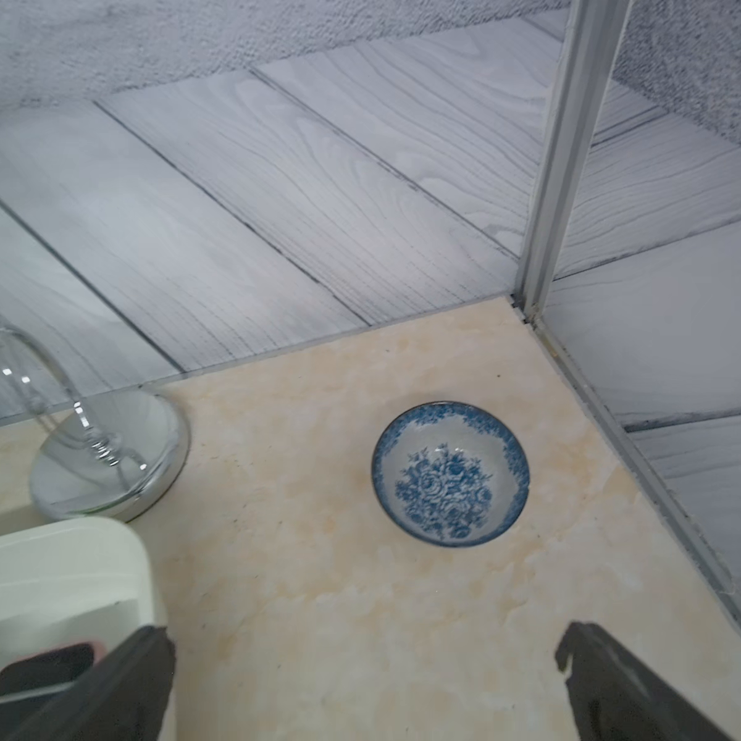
Prompt: Along the direction of approach, how far does the blue-and-white bowl at 449,472 lie ahead of the tips? No need to be exact.
Response: 22 cm.

Prompt: left or right of the gripper, the blue-and-white bowl at 449,472?
Response: Right.

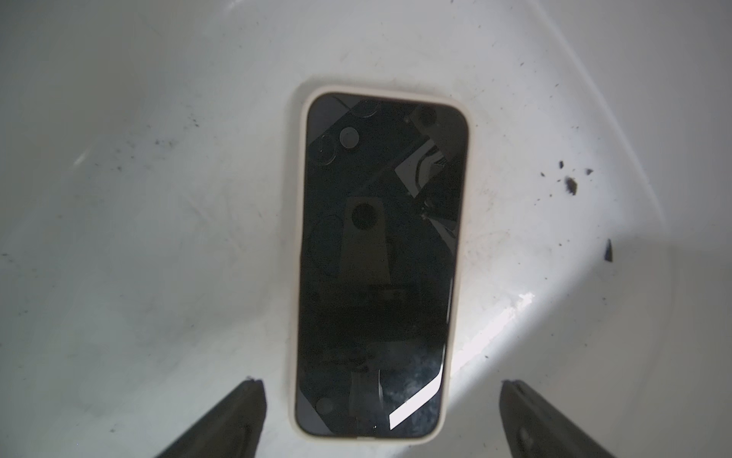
Prompt: Along the direction of approach, how far does the box at 158,198 lie ahead of the tips? No need to be exact.
Response: 4 cm.

Prompt: left or right of the gripper, the box at 158,198?
Response: Left.

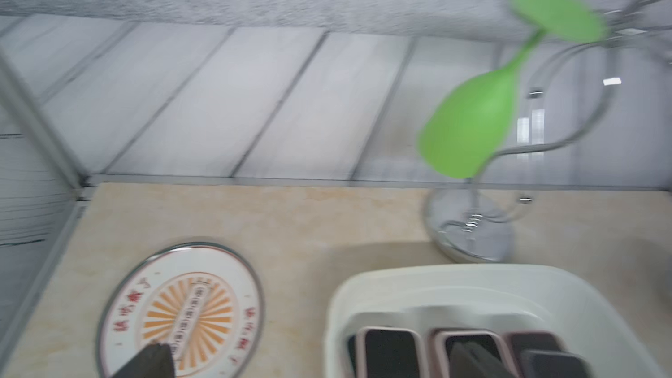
Prompt: Along the direction of approach, how far does the orange-patterned plate at 182,316 lie ahead of the tips? No need to be exact.
Response: 19 cm.

Prompt: left or right of the gripper, the orange-patterned plate at 182,316?
Response: Left.

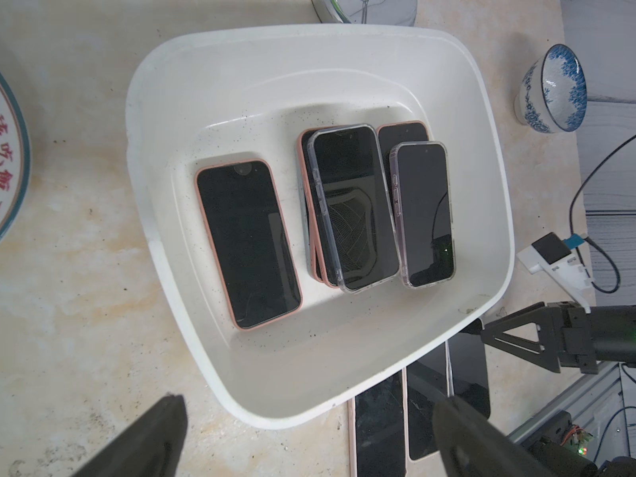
Prompt: Along the direction of approach, how far does the lone pink-cased phone lie ahead of the tips? No need to be exact.
Response: 17 cm.

Prompt: left or right of the gripper, the lone pink-cased phone?
Response: Left.

